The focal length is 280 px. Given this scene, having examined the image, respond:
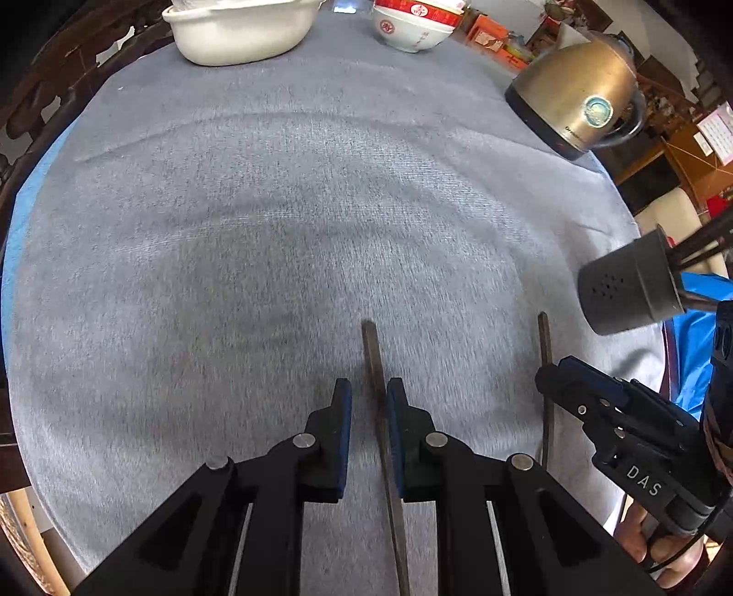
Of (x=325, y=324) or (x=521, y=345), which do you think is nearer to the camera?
(x=325, y=324)

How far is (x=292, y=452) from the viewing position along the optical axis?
73 mm

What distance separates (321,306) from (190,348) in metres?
0.07

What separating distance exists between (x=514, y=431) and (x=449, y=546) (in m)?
0.14

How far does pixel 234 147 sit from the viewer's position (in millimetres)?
152

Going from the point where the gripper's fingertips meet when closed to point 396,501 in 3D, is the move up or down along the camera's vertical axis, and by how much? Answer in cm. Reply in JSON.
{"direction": "down", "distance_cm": 6.4}

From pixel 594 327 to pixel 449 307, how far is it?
16.7 cm

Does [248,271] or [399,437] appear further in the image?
[248,271]

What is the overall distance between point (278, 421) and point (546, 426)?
0.585 ft

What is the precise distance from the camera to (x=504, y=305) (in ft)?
0.57

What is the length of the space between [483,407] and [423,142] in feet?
0.66

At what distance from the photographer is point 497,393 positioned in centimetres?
15.6

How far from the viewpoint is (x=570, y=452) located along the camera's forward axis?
163 mm

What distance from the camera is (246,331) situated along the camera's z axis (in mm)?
129

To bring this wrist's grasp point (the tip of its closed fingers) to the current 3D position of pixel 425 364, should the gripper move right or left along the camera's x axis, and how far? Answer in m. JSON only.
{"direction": "right", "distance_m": 0.033}

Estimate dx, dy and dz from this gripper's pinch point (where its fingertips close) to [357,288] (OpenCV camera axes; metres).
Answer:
(-0.004, -0.049, 0.019)

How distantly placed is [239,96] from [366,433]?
26.7 cm

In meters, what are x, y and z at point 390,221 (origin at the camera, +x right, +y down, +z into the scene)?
(0.015, -0.058, 0.166)

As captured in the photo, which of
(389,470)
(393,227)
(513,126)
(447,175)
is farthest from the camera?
(513,126)

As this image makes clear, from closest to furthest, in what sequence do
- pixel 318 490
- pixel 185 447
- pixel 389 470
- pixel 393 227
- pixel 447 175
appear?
pixel 318 490
pixel 185 447
pixel 389 470
pixel 393 227
pixel 447 175

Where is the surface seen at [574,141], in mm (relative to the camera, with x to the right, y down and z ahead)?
(287, -238, 249)

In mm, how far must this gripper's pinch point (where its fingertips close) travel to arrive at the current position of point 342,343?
25

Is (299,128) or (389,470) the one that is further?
(299,128)

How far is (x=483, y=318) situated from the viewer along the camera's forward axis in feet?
0.55

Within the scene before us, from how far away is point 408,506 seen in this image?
12.6 centimetres

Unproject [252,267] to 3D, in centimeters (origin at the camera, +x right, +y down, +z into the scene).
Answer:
(-5.9, -2.5, 13.8)

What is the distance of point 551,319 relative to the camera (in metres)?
0.18
